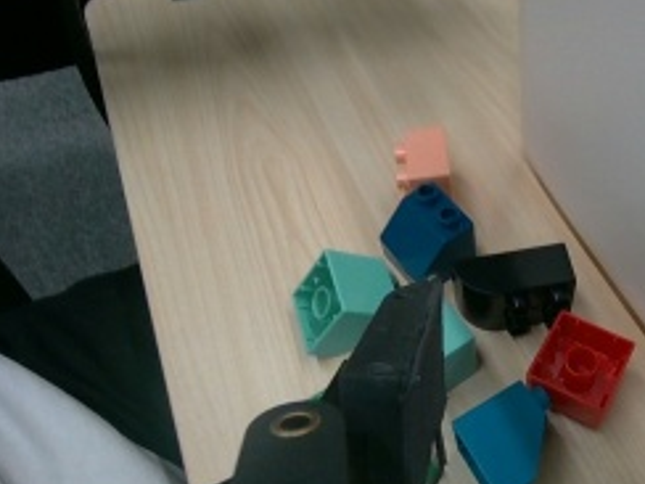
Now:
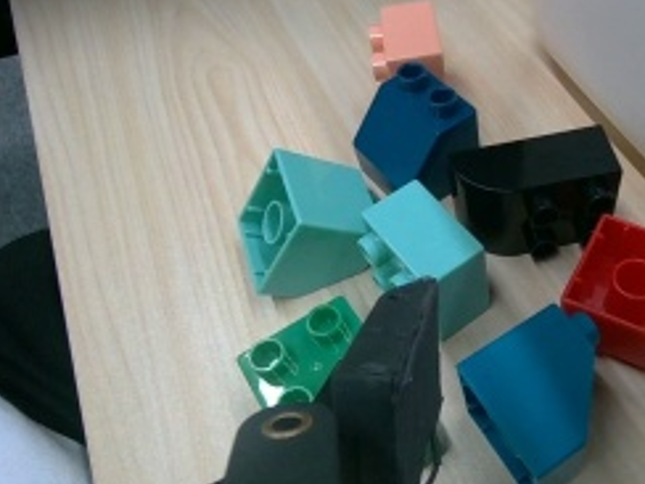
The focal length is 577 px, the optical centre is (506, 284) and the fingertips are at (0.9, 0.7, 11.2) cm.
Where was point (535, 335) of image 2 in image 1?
[507, 401]
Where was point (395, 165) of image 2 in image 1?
[411, 258]
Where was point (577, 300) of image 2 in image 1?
[538, 376]
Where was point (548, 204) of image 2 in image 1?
[521, 303]
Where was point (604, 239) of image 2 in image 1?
[560, 330]
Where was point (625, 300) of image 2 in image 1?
[572, 377]
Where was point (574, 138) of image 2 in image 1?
[545, 252]
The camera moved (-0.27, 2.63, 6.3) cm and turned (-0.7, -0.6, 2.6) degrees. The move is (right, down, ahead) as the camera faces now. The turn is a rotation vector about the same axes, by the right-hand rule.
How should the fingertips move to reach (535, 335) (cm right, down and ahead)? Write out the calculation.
Same point in image 1: (507, 401)
Lens distortion: small
With the camera's turn undone = (507, 401) rotated by (0.7, 0.6, -2.6) degrees = (518, 393)
Parallax in y = 393 - 335 = 58 px
Pixels from centre = 393 - 284 = 109 px
Depth = (focal length · move down - pixels from centre · move ahead) / parallax = (577 · 2.63 - 109 · 6.3) / 58 = (1517.51 - 686.7) / 58 = 830.81 / 58 = 14.3 cm
Right of the camera = (x - centre x) · depth / focal length = (535 - 506) · 14.3 / 577 = 0.7 cm
Down from the camera = (y - centre y) · depth / focal length = (335 - 284) · 14.3 / 577 = 1.3 cm
From the fingertips = (right, down, depth) - fingertips = (0.7, 1.3, 14.3) - (0.9, 0.7, 11.2) = (-0.2, 0.6, 3.1) cm
Would the fingertips close on that exact spot? no
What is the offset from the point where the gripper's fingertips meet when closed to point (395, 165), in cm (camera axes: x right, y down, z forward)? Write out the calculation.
Same point in image 1: (411, 258)
Lens distortion: small
With the camera's turn undone = (411, 258) rotated by (0.7, 0.6, -2.6) degrees = (416, 255)
Parallax in y = 255 - 165 = 90 px
Pixels from centre = 255 - 284 = -29 px
Depth = (focal length · move down - pixels from centre · move ahead) / parallax = (577 · 2.63 - (-29) · 6.3) / 90 = (1517.51 - (-182.7)) / 90 = 1700.21 / 90 = 18.9 cm
Right of the camera = (x - centre x) · depth / focal length = (395 - 506) · 18.9 / 577 = -3.6 cm
Down from the camera = (y - centre y) · depth / focal length = (165 - 284) · 18.9 / 577 = -3.9 cm
From the fingertips = (right, down, depth) - fingertips = (-3.6, -3.9, 18.9) - (0.9, 0.7, 11.2) = (-4.5, -4.6, 7.7) cm
Would the fingertips close on that exact spot? no
